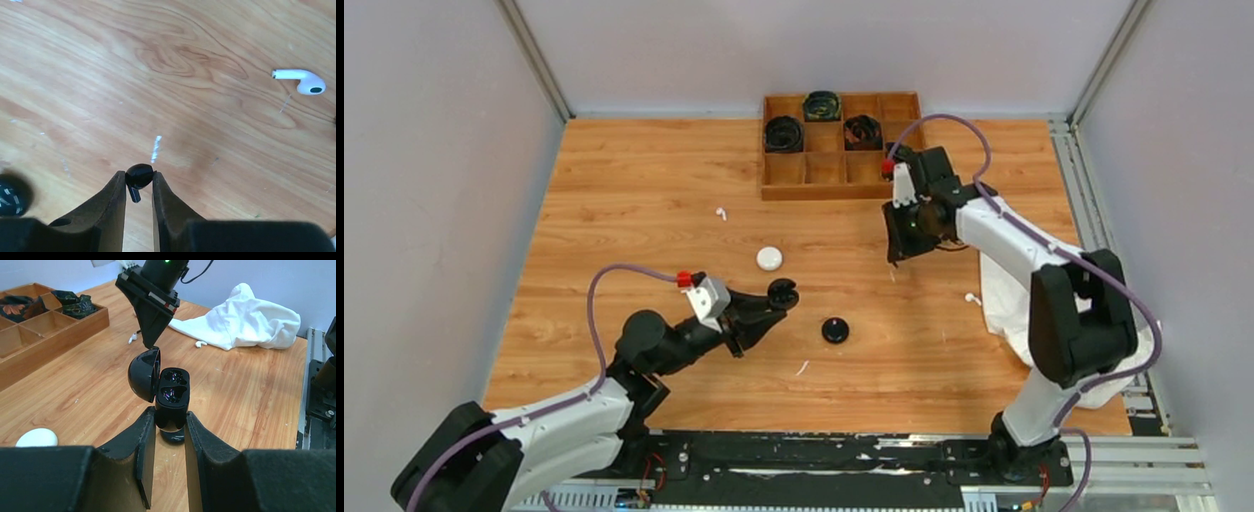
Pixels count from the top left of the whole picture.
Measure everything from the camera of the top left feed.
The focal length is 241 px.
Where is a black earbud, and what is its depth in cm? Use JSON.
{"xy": [139, 174], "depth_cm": 14.1}
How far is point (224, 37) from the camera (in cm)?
16.3
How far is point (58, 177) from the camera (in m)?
0.234
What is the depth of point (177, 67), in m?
0.175
